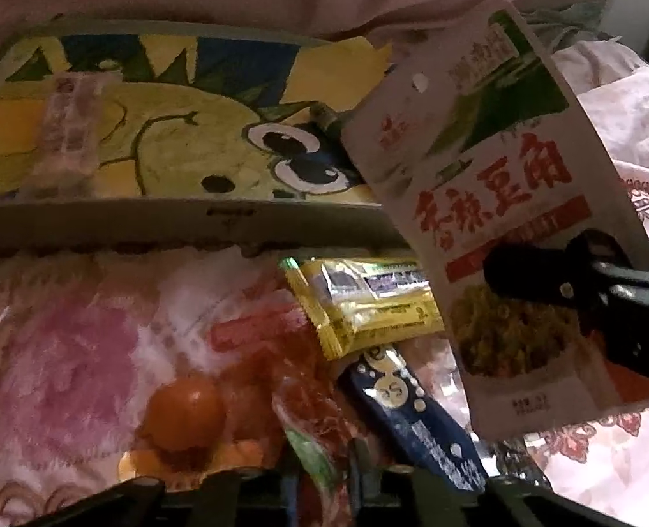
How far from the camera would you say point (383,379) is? Close to 222 mm.
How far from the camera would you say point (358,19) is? Close to 503 mm.
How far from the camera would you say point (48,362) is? Close to 186 mm.
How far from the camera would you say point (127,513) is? Close to 76 mm.
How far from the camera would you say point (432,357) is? Close to 254 mm.
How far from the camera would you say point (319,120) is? Close to 362 mm.
